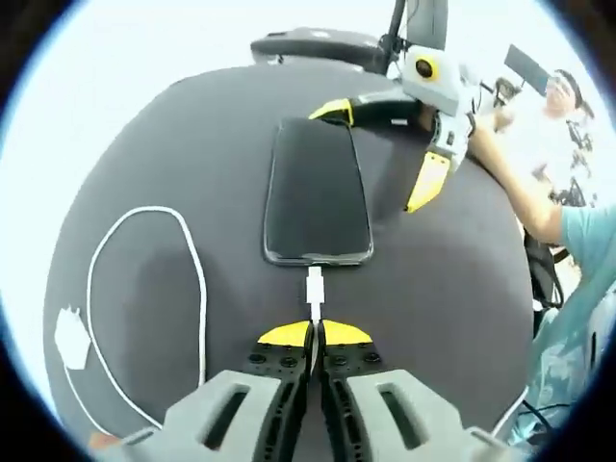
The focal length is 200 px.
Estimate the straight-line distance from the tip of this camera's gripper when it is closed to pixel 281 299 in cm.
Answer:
1.9

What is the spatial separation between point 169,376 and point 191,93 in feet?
1.445

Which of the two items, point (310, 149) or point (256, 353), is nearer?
point (256, 353)

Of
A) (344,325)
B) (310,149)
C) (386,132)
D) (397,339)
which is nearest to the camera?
(344,325)

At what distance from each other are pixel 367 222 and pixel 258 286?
3.66 inches

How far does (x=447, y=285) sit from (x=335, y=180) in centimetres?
13.2

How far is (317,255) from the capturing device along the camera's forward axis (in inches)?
5.46

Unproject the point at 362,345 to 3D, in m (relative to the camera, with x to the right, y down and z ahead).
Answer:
(0.022, 0.049, 0.077)

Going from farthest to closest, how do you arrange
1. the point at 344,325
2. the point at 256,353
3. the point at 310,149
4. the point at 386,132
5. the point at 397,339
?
1. the point at 386,132
2. the point at 310,149
3. the point at 397,339
4. the point at 344,325
5. the point at 256,353

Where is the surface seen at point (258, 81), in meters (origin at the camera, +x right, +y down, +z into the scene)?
(-0.098, -0.278, 0.292)

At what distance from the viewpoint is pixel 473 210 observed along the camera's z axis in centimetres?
17.8

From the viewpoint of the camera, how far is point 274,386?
0.163 feet

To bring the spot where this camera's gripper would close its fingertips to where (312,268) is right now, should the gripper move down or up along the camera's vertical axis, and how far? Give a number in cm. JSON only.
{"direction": "up", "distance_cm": 2.6}

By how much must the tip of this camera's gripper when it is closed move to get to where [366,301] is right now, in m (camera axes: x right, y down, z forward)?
(0.040, -0.002, 0.006)

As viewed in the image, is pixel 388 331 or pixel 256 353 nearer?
pixel 256 353

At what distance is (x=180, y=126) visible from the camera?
8.66 inches

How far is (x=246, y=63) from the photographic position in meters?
0.653

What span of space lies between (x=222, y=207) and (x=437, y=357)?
211mm

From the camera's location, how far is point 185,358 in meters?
0.101

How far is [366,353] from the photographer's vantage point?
0.070 metres

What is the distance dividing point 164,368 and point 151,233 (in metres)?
0.116

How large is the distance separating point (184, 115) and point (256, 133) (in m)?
0.155

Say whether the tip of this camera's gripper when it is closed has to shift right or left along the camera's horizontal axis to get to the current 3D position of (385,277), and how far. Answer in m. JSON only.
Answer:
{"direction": "right", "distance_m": 0.056}

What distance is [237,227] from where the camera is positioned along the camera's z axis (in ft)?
0.495

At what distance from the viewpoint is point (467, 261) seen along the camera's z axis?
0.148 metres

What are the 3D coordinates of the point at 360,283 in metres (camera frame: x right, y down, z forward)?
(0.034, 0.036, 0.136)

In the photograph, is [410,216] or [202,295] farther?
[410,216]
